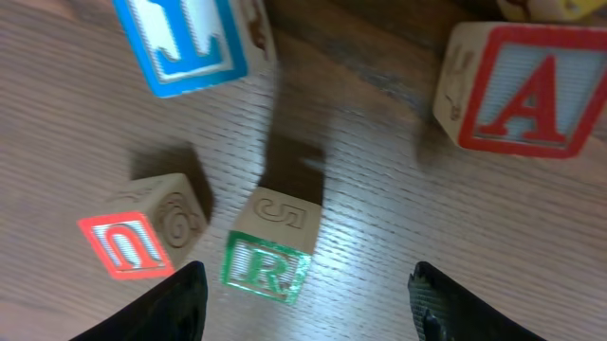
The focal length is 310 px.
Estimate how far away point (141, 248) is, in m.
0.114
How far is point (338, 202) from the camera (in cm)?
12.7
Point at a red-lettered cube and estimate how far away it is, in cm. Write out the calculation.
Pixel: (522, 90)
Endpoints: (517, 153), (525, 25)
Span in the image = √((525 - 517)² + (153 - 25)²) = 128 px
Real span ≈ 3.0 cm
Depth = focal length × real span / span in the image = 310 × 3.0 / 128 = 7.3 cm
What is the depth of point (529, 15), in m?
0.073
